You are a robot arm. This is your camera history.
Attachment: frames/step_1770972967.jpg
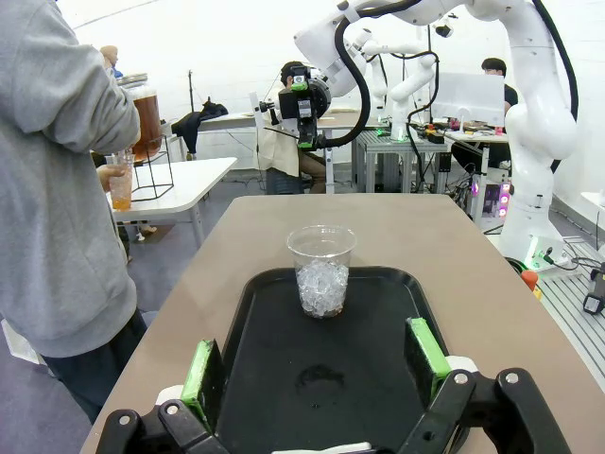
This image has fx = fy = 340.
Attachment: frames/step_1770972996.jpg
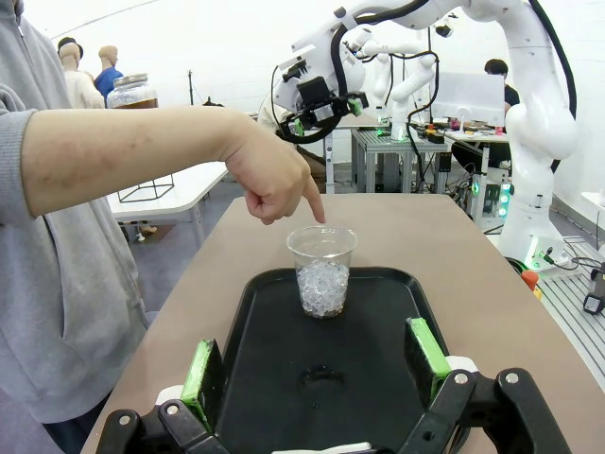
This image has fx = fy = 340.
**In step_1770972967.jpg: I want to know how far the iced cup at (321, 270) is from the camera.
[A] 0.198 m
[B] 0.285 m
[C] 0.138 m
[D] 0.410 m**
[D]

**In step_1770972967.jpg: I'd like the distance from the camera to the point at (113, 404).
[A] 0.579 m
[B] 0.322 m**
[B]

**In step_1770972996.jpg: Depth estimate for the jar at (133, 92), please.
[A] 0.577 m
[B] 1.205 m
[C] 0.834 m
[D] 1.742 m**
[C]

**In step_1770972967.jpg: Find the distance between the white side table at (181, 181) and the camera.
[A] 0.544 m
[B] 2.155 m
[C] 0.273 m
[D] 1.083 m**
[D]

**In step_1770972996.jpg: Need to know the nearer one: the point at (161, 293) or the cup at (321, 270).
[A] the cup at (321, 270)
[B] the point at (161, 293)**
[A]

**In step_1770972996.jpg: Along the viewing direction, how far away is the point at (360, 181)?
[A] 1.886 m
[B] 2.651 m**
[B]

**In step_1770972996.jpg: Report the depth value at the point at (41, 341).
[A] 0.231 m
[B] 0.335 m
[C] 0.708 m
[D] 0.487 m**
[B]

